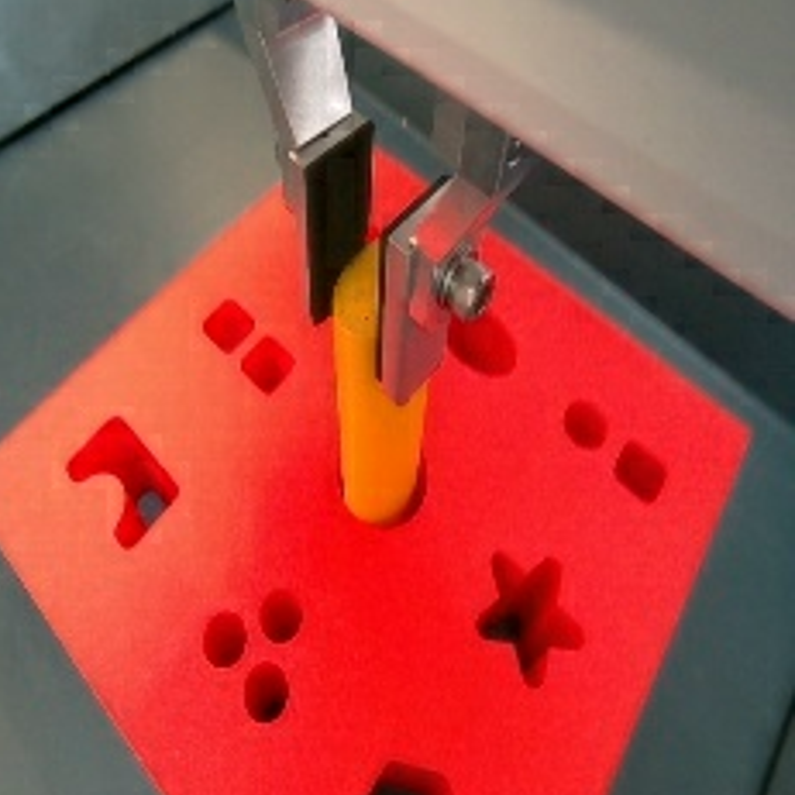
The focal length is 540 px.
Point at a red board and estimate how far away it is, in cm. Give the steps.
Position in the image: (263, 652)
Edge pixels: (156, 777), (625, 335)
Size in the image = sqrt((625 - 156)^2 + (777 - 335)^2) = 644 px
True size: about 23.1 cm
Depth = focal length * true size / size in the image = 540 * 23.1 / 644 = 19.4 cm
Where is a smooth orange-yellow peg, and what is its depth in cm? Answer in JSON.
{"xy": [380, 442], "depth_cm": 18.1}
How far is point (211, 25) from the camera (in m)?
0.422
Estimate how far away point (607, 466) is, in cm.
21.6
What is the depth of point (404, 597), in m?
0.193
